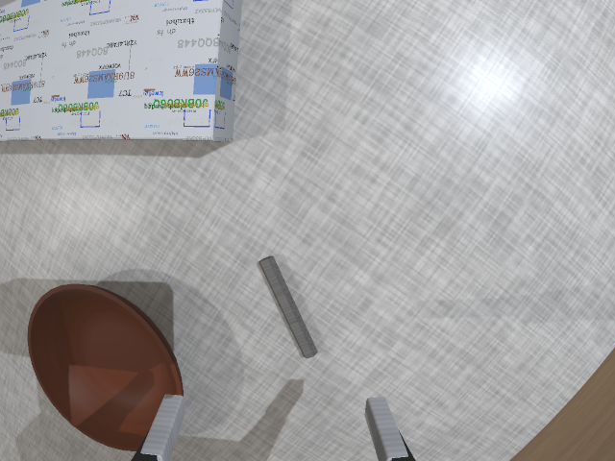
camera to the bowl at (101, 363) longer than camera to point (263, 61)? yes
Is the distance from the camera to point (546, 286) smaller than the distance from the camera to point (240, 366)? yes
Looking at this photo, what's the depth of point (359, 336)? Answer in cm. 23.5 cm
